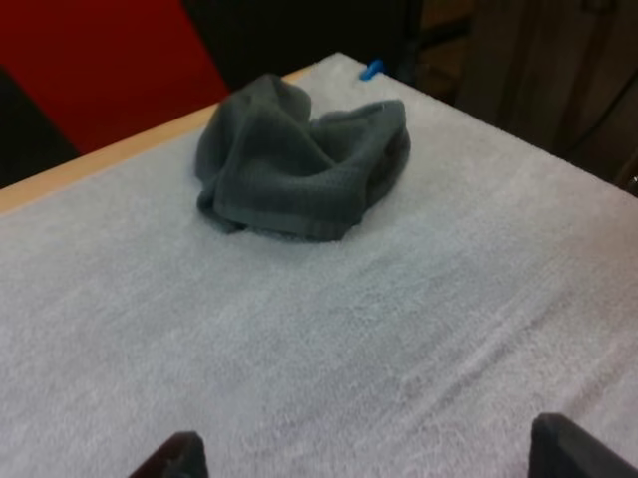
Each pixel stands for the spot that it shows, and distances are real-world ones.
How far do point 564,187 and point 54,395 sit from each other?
51.9cm

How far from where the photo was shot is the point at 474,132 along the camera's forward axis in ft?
2.32

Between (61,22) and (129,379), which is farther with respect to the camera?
(61,22)

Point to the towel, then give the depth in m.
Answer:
(299, 164), 0.589 m

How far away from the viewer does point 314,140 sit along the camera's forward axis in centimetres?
64.3

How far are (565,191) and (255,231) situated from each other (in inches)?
12.86

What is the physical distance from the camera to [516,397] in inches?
18.26

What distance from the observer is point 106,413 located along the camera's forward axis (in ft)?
1.43

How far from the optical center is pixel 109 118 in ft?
2.96

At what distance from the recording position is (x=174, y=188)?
607 mm

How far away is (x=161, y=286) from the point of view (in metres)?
0.52

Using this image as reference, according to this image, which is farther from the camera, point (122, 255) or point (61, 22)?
point (61, 22)

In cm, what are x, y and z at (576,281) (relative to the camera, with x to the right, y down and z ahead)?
(22.1, 3.0, 55.1)

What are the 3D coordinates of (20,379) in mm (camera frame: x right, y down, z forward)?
(-230, 97, 452)

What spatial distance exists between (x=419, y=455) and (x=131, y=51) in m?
0.71

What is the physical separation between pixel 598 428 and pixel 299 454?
22.0 cm

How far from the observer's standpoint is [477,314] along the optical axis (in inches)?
20.42

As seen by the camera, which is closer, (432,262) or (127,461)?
(127,461)
